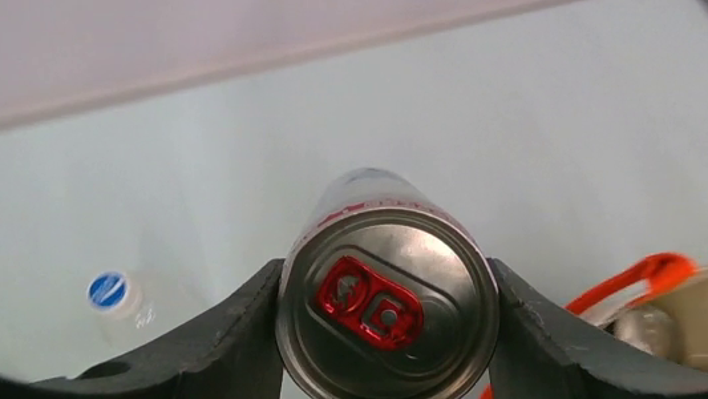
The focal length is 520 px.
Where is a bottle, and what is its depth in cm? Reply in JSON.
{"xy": [138, 305], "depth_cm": 37.0}
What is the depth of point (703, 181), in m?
0.660
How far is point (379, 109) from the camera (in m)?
0.675
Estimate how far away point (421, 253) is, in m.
0.118
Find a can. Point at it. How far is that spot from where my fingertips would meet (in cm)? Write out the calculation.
Where the fingertips would meet: at (388, 268), depth ≈ 14.9 cm
Can: at (388, 315), depth ≈ 11.6 cm
Forward = object depth − fingertip depth = 11.6 − 14.9 = -3.3 cm
Right of the fingertips ≈ 0.0 cm
Down from the fingertips ≈ 0.7 cm
Straight-line distance = √(forward² + right² + down²) = √((-3.3)² + 0.0² + 0.7²) = 3.4 cm
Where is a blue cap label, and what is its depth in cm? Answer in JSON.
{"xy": [108, 289], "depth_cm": 35.2}
